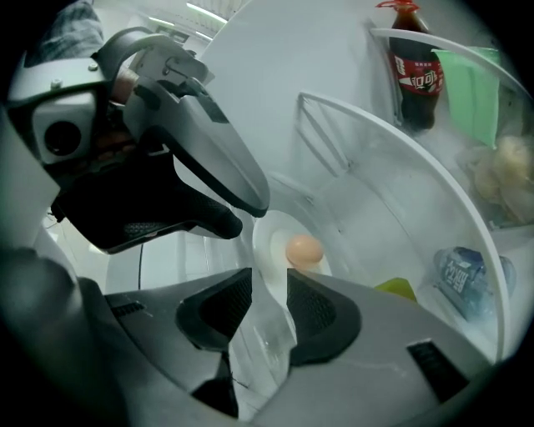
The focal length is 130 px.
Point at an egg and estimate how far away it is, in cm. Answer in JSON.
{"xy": [304, 249], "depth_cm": 13.8}
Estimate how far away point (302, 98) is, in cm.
15.8
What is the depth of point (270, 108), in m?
0.163
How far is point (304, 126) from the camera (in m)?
0.201
